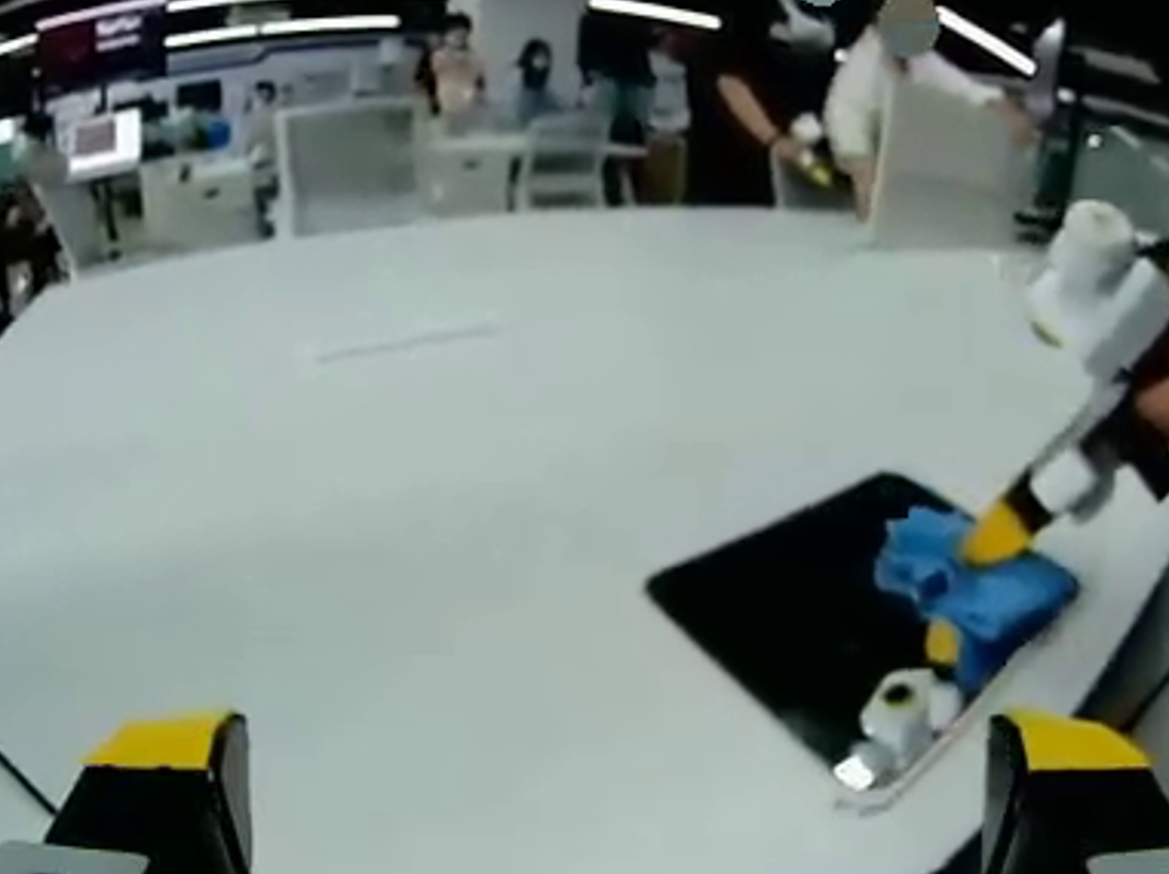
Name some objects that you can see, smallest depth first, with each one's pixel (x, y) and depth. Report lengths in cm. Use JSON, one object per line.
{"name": "blue cloth", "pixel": [995, 608], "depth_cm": 28.2}
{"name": "black mat", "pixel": [793, 608], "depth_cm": 31.1}
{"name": "gray office chair", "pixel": [952, 173], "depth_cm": 122.8}
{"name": "gray office chair", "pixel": [69, 210], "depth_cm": 154.4}
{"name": "gray office chair", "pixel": [793, 191], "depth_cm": 160.9}
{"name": "gray office chair", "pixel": [351, 164], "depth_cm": 167.7}
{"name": "gray office chair", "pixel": [559, 167], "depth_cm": 312.0}

